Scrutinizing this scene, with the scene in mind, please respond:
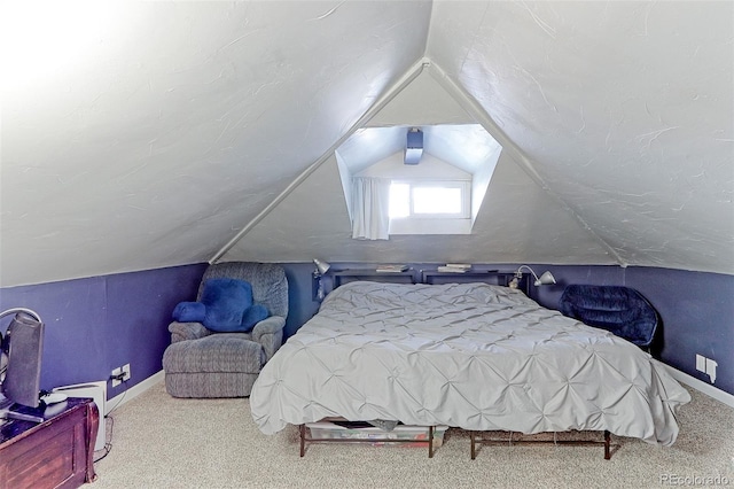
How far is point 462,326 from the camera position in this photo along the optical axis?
2701 millimetres

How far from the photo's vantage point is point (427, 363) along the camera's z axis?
6.86 feet

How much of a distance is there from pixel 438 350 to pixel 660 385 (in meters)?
1.15

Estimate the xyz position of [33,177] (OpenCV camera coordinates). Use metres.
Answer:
(-1.16, -0.23, 1.36)

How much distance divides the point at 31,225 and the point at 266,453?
1.62 m

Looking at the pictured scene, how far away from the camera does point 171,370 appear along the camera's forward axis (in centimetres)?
296

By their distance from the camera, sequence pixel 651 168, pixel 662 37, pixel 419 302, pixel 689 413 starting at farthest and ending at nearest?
pixel 419 302 → pixel 689 413 → pixel 651 168 → pixel 662 37

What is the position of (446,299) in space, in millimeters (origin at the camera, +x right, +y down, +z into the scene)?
(744, 509, 3635)

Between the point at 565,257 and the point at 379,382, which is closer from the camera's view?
the point at 379,382

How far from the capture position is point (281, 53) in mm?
1516

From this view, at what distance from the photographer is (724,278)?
2.85 metres

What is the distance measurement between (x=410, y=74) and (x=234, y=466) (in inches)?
97.6

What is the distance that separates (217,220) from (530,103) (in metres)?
2.41

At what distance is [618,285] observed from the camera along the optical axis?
4.17m

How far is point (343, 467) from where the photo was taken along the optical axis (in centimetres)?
207

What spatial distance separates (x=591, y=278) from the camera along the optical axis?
4.30 meters

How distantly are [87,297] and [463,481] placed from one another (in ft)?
8.44

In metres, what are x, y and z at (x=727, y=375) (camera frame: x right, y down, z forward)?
(2.61, 0.95, 2.81)

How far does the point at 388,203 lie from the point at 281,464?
8.36ft

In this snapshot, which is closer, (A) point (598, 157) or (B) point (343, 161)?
(A) point (598, 157)

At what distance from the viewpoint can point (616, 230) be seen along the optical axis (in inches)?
128

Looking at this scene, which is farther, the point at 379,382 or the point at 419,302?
the point at 419,302

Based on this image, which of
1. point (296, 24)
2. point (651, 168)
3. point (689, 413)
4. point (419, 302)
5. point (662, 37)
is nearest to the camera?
point (662, 37)
